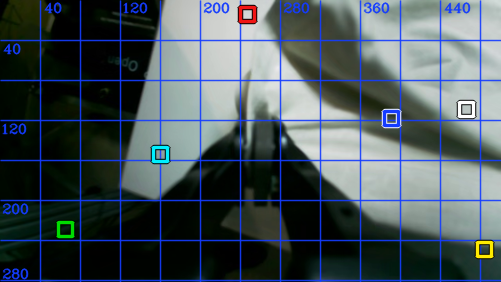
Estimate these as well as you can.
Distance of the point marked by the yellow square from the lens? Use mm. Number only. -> 162
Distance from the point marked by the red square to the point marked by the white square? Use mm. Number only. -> 211
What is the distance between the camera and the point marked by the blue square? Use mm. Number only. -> 172
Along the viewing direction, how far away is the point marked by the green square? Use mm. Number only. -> 446
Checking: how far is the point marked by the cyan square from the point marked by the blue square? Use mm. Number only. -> 229
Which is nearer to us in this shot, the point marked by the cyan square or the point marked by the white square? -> point marked by the white square
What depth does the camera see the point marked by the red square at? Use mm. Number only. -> 223
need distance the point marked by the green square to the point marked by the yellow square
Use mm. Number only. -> 655
